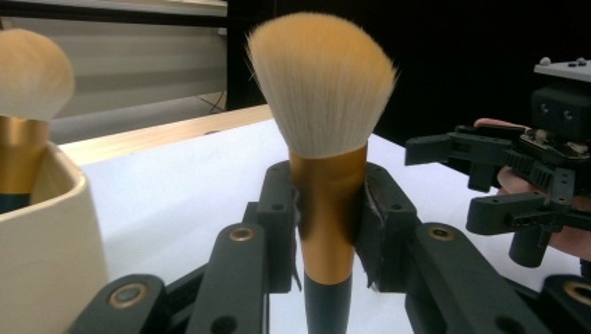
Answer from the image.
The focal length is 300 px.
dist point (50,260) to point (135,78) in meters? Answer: 1.50
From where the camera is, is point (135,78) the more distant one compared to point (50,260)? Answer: Yes
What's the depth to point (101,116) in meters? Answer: 1.43
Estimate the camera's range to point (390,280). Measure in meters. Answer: 0.07
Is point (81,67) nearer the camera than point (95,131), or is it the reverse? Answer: point (81,67)
